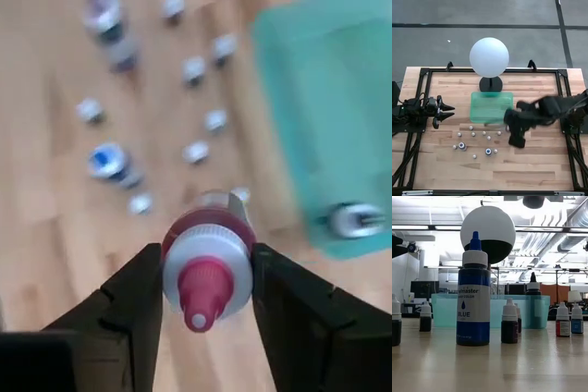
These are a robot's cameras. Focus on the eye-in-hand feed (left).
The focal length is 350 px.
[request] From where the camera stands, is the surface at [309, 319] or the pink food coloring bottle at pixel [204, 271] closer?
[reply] the surface at [309, 319]
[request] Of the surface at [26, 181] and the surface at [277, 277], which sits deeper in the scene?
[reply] the surface at [26, 181]
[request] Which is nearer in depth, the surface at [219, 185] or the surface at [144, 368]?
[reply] the surface at [144, 368]
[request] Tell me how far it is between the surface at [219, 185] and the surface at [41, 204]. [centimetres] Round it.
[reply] 21 cm
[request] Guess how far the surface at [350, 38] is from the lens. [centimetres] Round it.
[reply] 41 cm
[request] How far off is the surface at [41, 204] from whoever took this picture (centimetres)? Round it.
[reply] 41 cm
